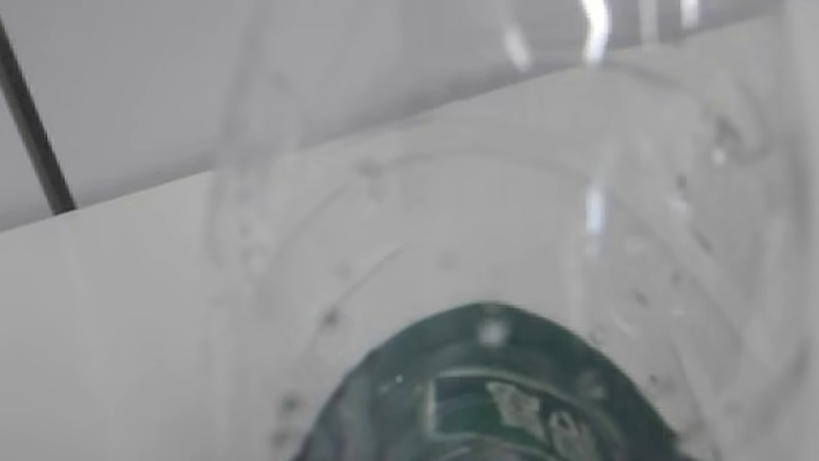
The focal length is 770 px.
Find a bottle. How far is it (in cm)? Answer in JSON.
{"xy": [510, 210], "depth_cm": 30.5}
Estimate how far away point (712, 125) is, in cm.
35.8
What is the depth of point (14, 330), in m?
0.245
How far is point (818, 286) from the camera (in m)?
0.272
